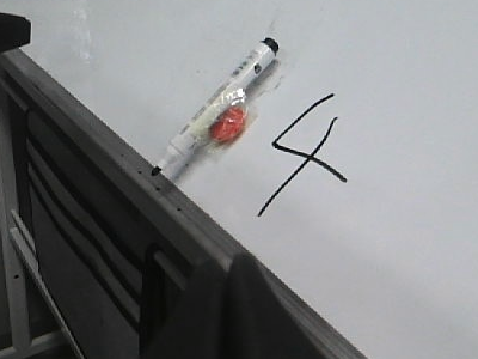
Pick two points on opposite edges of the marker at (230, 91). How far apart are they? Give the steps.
Physical span ≈ 12.7 cm
Opposite edges: (161, 172), (273, 41)
Apparent span = sqrt((273 - 161)^2 + (172 - 41)^2) = 172 px
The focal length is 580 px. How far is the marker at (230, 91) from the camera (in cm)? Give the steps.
Distance = focal length * physical span / apparent span = 580 * 12.7 / 172 = 42.8 cm
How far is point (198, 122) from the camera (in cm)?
41.4
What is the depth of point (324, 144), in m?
0.37
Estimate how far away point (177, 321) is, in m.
0.09
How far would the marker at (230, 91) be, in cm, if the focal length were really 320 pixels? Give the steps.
Distance = focal length * physical span / apparent span = 320 * 12.7 / 172 = 23.6 cm
